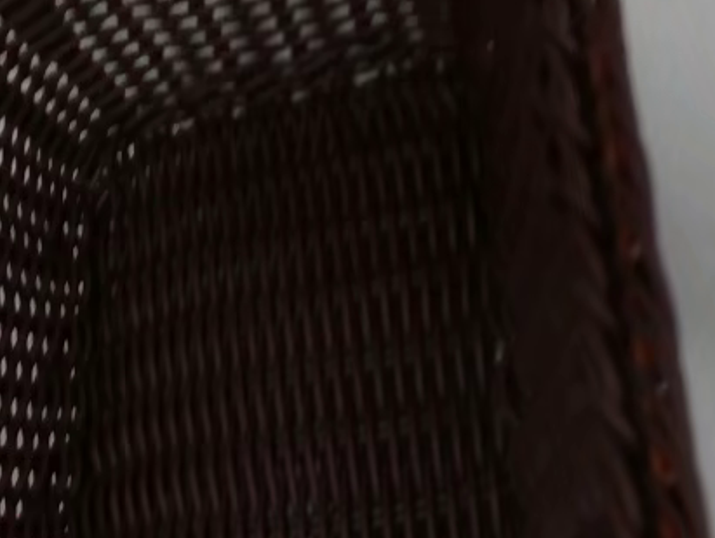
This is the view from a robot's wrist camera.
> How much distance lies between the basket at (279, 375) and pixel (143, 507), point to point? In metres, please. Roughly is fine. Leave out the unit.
0.06
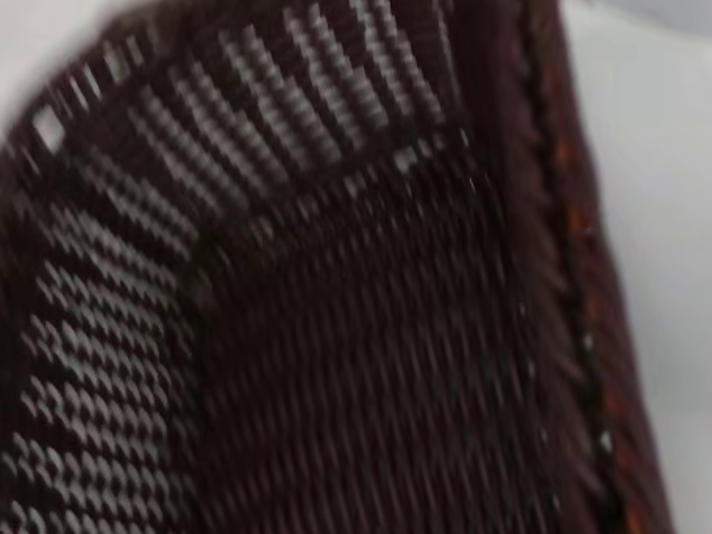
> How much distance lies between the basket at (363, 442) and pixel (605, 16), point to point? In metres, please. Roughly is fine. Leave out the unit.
0.20
